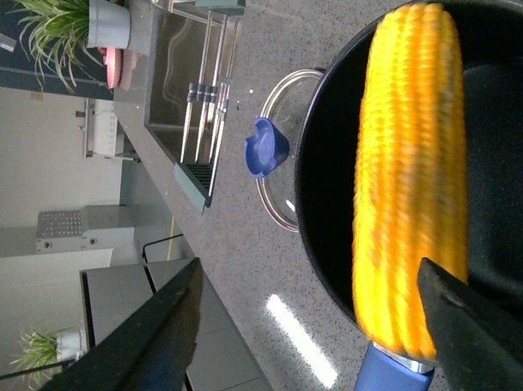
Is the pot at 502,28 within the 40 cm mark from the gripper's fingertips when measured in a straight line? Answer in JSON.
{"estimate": true}

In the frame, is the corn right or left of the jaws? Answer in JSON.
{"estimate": "right"}

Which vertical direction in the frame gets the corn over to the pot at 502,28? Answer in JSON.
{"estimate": "up"}

